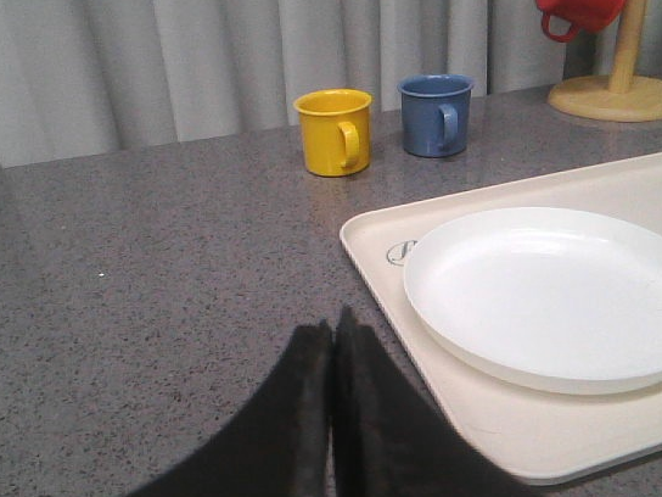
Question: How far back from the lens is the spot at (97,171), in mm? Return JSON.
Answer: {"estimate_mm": 663}

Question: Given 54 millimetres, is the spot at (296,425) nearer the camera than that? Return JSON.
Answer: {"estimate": false}

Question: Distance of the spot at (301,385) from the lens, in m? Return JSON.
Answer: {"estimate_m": 0.095}

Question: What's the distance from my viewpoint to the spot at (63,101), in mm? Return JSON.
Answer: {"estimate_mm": 669}

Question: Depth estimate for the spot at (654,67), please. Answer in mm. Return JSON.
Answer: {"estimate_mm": 826}

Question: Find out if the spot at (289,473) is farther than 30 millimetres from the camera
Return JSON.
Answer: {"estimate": true}

